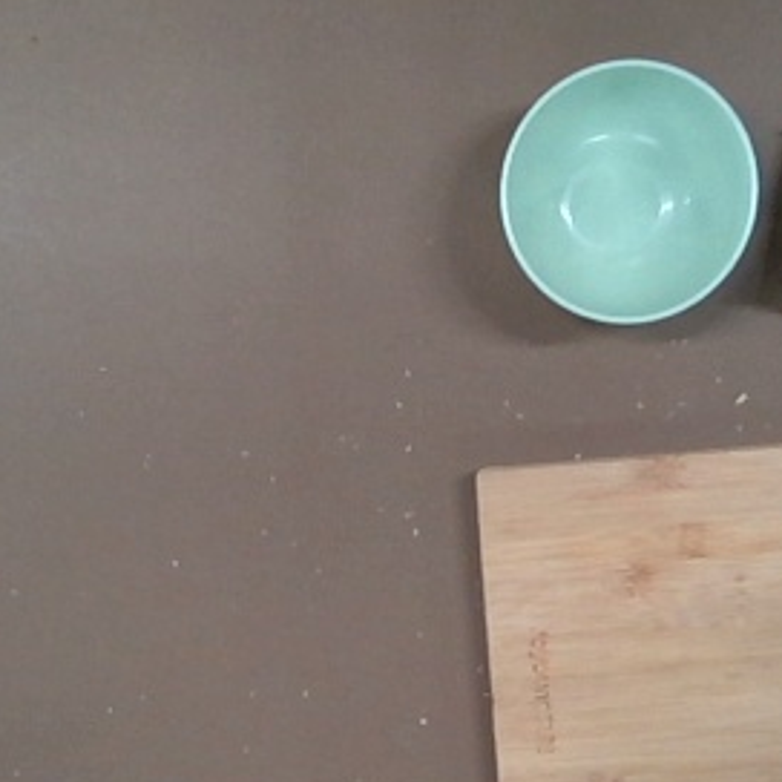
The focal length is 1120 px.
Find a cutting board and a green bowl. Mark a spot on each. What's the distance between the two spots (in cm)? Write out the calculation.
Cutting board: pixel (714, 714), depth ≈ 59.4 cm
Green bowl: pixel (631, 162), depth ≈ 54.9 cm
Gap in the image plane ≈ 28.6 cm
Depth gap = 59.4 - 54.9 = 4.5 cm
Total distance = √(gap in the image plane² + depth gap²) = √(28.6² + 4.5²) = 29.0 cm
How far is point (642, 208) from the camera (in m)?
0.554
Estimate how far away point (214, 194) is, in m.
0.572
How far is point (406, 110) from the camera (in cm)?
56.4
